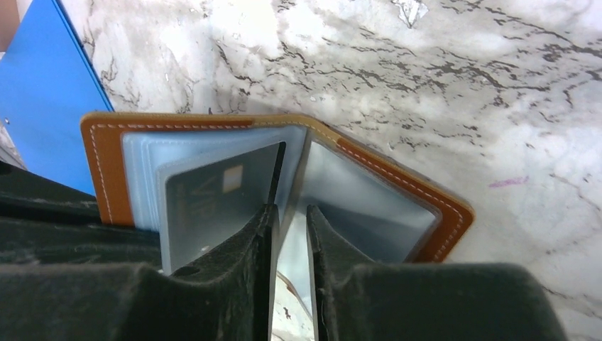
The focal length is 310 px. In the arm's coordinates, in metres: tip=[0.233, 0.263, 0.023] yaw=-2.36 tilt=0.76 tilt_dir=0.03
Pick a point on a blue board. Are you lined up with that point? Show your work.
Blue board: at (51, 90)
Where the gripper would land, going straight down: (299, 206)
Error right in the image ≈ -0.262 m
Error up in the image ≈ 0.043 m
Image right, in the arm's axes = (cos(yaw), sin(yaw)) = (cos(-2.36), sin(-2.36)) = (-0.710, -0.704)
Image up, in the arm's axes = (-sin(yaw), cos(yaw)) = (0.704, -0.710)
Move = error right * image right + error up * image up = -0.262 * (-0.710, -0.704) + 0.043 * (0.704, -0.710) = (0.216, 0.154) m
Goal = tip + move = (0.233, 0.263) + (0.216, 0.154) = (0.449, 0.417) m
Length of the move = sqrt(0.216^2 + 0.154^2) = 0.265 m
Lined up (within 0.02 m)? 0.265 >= 0.02, so no
